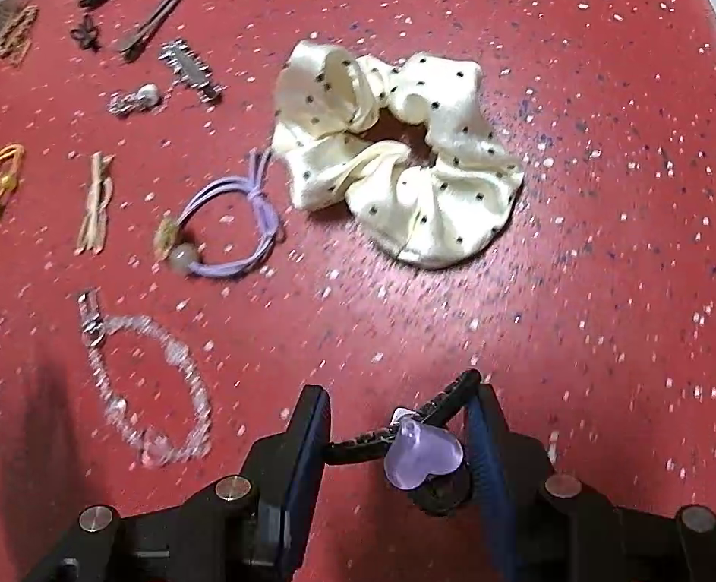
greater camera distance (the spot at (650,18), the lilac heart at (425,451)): spot at (650,18)
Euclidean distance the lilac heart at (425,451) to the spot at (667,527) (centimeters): 5.4
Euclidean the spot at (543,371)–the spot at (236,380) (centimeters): 12.5
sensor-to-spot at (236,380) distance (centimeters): 19.3
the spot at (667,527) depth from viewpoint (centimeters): 6.1
